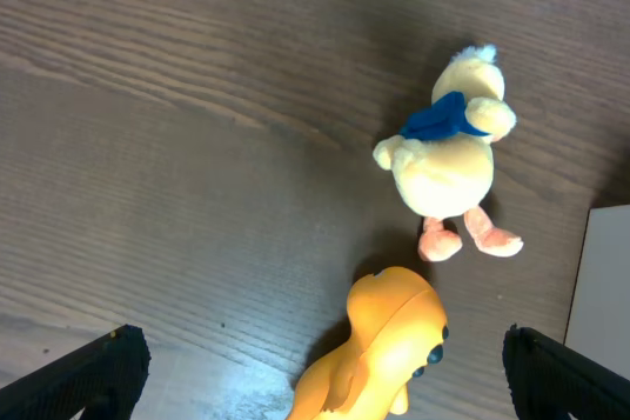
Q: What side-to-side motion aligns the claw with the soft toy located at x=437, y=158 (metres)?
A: Close to 0.074 m to the right.
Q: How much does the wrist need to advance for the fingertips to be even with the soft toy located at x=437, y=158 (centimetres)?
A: 16.1 cm from the fingertips.
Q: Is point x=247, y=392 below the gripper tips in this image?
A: Yes.
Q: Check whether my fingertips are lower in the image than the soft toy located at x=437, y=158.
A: Yes.
